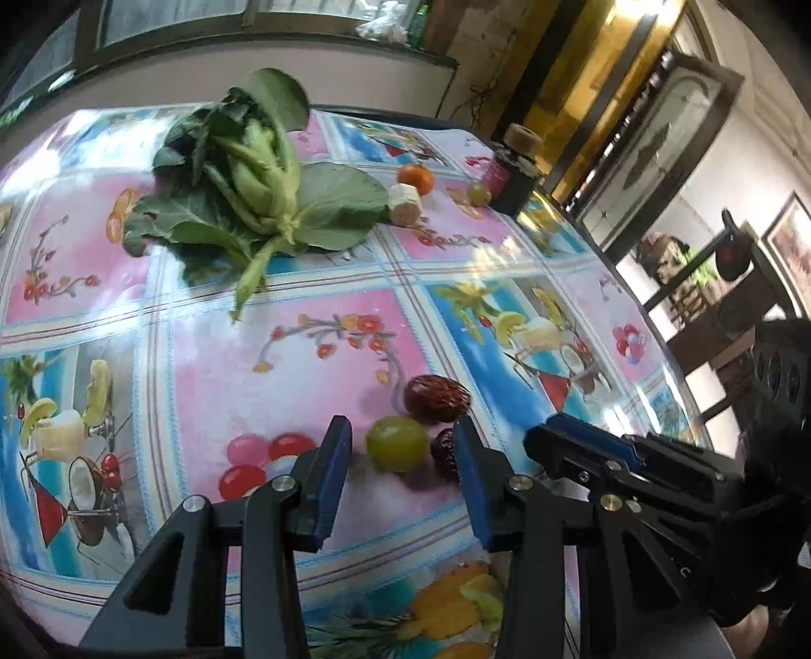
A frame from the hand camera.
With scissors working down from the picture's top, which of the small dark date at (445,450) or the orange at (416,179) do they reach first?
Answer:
the orange
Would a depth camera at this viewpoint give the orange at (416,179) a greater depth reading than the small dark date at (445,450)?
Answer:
yes
